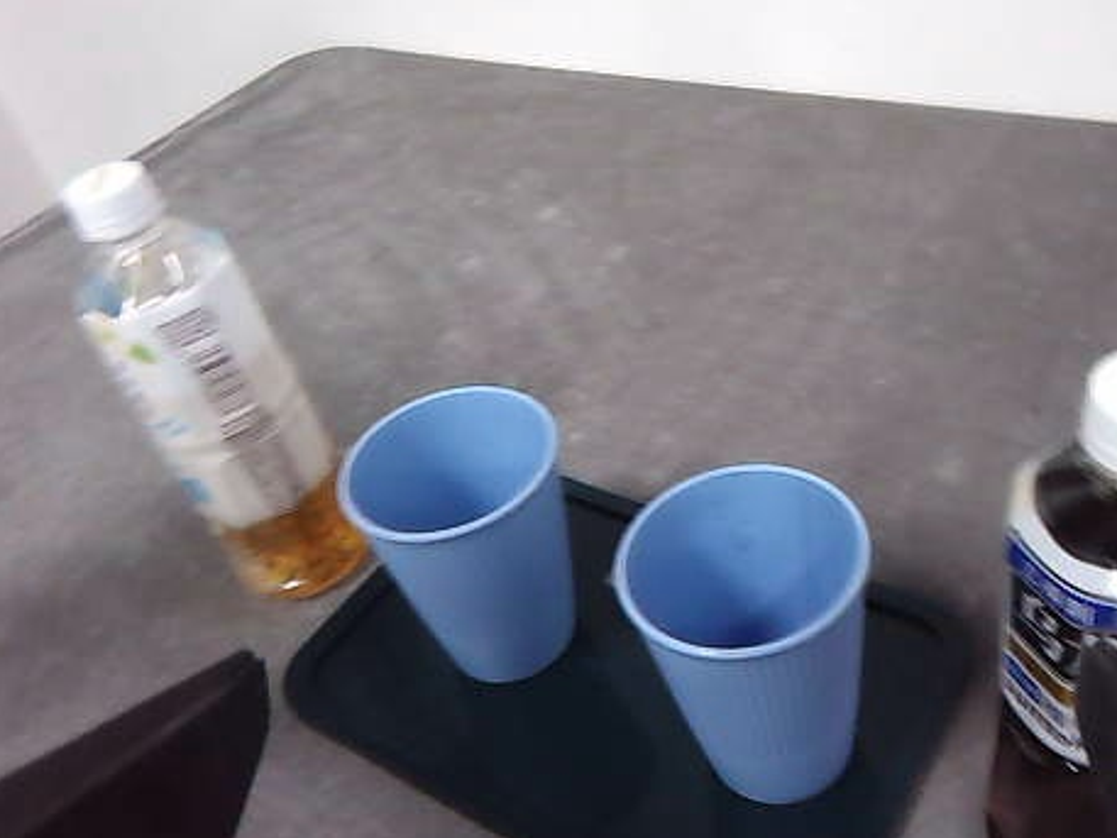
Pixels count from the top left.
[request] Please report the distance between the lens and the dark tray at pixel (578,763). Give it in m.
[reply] roughly 0.431 m
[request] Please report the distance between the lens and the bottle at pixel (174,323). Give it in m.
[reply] roughly 0.414 m
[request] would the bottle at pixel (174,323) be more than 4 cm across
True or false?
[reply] true
